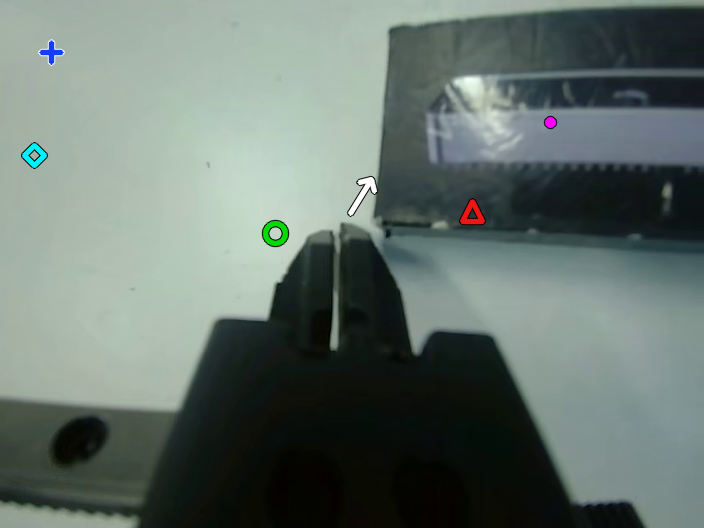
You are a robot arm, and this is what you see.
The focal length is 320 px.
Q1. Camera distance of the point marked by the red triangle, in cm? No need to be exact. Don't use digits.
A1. eight centimetres

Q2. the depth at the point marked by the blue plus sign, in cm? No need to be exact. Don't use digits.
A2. fifteen centimetres

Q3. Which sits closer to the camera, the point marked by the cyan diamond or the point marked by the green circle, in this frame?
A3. the point marked by the green circle

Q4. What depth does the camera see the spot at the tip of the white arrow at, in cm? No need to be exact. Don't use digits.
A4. twelve centimetres

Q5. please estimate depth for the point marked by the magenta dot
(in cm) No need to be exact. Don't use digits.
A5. eight centimetres

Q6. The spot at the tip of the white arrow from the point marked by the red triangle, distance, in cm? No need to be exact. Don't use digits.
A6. four centimetres

